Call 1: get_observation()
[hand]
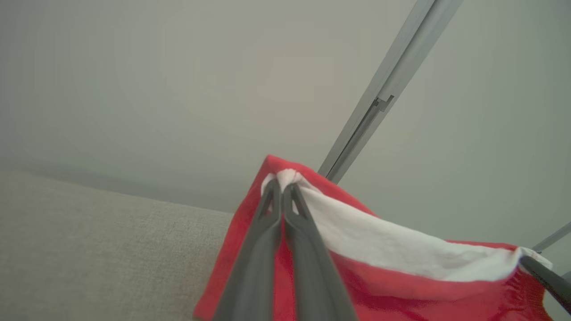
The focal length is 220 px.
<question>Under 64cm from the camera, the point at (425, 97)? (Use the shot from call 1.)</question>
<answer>yes</answer>
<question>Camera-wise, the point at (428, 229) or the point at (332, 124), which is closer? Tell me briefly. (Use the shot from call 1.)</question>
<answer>Should be the point at (332, 124).</answer>
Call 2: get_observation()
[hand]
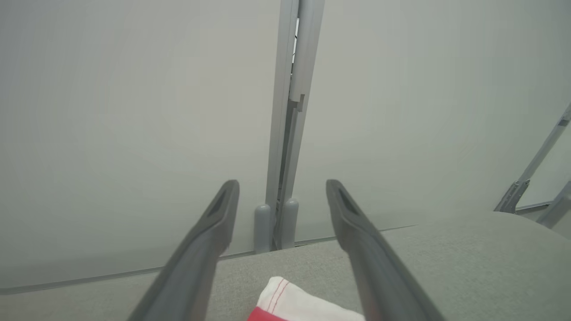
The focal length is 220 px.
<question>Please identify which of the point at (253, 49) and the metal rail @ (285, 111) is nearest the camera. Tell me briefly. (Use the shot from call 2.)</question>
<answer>It's the point at (253, 49).</answer>
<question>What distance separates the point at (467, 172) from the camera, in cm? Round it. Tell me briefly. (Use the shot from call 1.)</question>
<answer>Looks like 53cm.</answer>
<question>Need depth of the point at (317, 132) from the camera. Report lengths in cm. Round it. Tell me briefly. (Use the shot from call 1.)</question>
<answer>Depth: 42cm.</answer>
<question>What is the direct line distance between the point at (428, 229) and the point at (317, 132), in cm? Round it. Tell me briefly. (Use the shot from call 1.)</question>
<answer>roughly 48cm</answer>
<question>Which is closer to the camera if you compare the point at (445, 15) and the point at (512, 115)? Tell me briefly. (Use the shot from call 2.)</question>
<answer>The nearer one is the point at (445, 15).</answer>
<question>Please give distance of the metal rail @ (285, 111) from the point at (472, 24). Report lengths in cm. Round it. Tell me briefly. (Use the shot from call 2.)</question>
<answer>About 44cm apart.</answer>
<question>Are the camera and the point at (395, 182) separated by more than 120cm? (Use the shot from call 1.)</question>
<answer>no</answer>
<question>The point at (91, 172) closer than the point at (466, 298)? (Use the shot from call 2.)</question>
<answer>no</answer>
